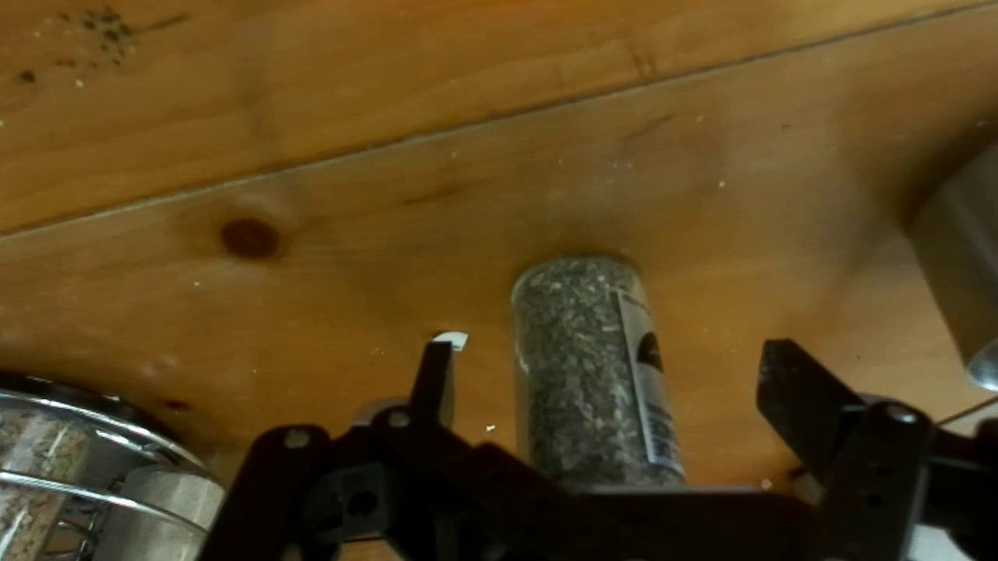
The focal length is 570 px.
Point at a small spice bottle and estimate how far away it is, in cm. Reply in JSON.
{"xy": [597, 435], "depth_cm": 13.9}
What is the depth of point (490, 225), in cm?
16.3
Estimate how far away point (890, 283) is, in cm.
18.7
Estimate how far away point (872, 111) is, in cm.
13.5
